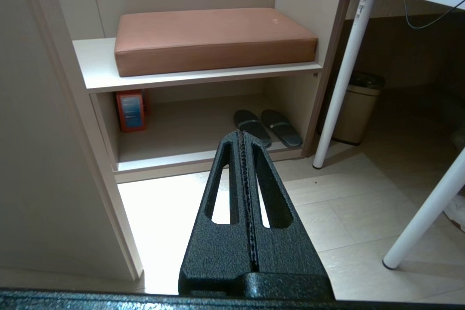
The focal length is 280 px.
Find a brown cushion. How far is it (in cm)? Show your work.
Location: (180, 41)
Edge pixels: (114, 46), (308, 30)
Size in pixels = sqrt((308 - 114)^2 + (46 - 30)^2) = 195 px
Physical size ≈ 68.9 cm
Distance = focal length * physical size / size in pixels = 280 * 68.9 / 195 = 98.9 cm
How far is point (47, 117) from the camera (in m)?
0.469
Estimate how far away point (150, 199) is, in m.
1.074
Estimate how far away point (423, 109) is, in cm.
156.8
